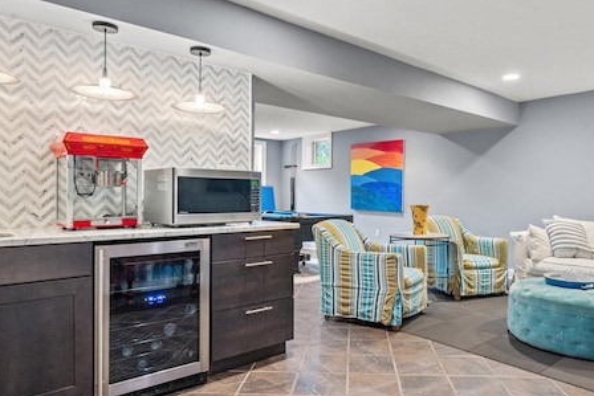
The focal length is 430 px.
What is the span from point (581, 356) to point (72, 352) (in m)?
3.16

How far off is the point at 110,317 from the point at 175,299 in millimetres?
356

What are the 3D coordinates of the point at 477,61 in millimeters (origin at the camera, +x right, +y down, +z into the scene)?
(1756, -1323, 3967)

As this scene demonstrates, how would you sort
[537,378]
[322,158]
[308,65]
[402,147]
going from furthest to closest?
[322,158]
[402,147]
[308,65]
[537,378]

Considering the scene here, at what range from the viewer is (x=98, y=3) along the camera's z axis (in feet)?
8.12

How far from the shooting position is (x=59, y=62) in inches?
110

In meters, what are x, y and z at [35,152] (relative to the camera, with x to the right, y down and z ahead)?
(-1.53, -0.27, 2.70)

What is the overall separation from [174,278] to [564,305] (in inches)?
104

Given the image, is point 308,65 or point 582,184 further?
point 582,184

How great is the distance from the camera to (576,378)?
2508 millimetres

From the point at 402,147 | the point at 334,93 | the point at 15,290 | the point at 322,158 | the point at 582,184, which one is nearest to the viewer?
the point at 15,290

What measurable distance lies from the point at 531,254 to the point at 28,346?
14.9 feet

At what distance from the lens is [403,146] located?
7.12m

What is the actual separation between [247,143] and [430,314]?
92.5 inches

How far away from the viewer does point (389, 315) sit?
140 inches

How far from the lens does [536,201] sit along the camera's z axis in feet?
17.7

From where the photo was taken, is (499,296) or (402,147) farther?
(402,147)

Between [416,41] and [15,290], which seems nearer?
[15,290]

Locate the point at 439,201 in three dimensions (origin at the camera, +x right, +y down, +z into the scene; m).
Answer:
(2.29, 0.06, 6.60)

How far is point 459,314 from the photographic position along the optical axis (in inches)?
156

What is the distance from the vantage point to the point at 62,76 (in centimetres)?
280

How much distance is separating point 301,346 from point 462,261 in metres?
2.18

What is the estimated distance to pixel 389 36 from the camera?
3450mm
